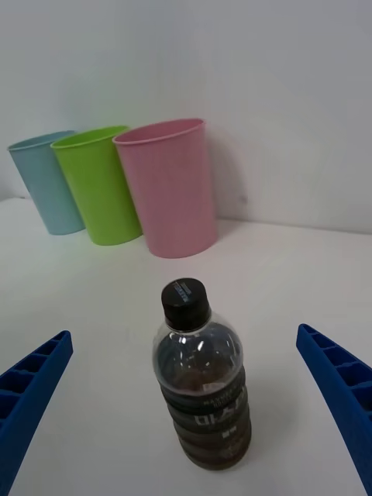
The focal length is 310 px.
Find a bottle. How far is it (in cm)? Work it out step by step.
Location: (200, 380)
Endpoints: (157, 379), (244, 369)
Size in pixels = sqrt((244 - 157)^2 + (379 - 369)^2) = 88 px
Physical size ≈ 6.4 cm
Distance = focal length * physical size / size in pixels = 310 * 6.4 / 88 = 22.5 cm
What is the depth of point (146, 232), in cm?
58.1
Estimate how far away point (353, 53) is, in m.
0.422
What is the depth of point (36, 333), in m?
0.468
